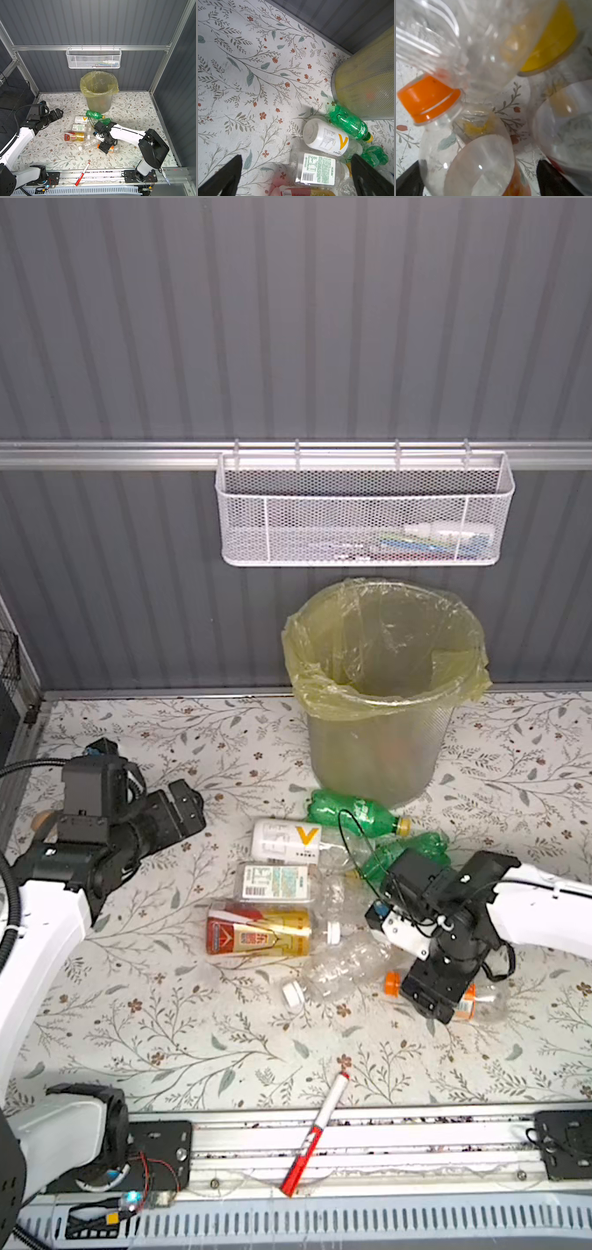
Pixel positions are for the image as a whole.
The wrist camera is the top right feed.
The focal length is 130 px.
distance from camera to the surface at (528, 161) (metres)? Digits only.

0.145

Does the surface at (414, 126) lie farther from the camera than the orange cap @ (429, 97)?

Yes.

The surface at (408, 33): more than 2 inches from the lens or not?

Yes.

